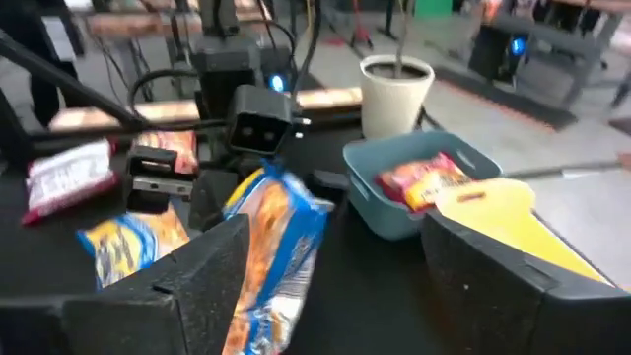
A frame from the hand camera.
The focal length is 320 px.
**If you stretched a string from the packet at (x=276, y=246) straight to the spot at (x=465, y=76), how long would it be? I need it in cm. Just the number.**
359.7

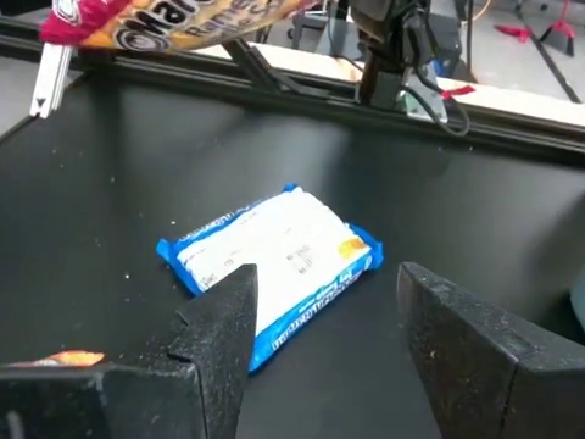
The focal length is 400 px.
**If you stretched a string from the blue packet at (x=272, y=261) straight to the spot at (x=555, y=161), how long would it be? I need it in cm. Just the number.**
39.9

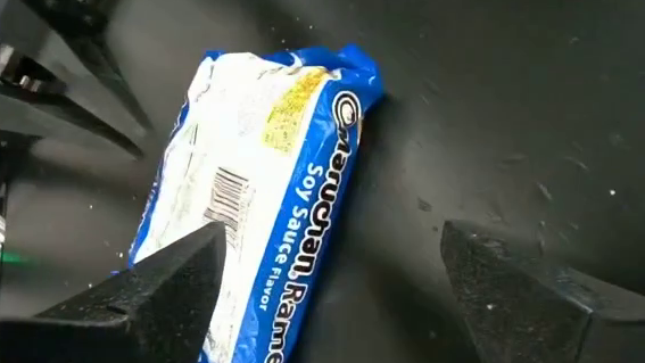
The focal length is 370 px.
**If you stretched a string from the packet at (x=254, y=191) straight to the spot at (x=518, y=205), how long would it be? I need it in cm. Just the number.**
8.4

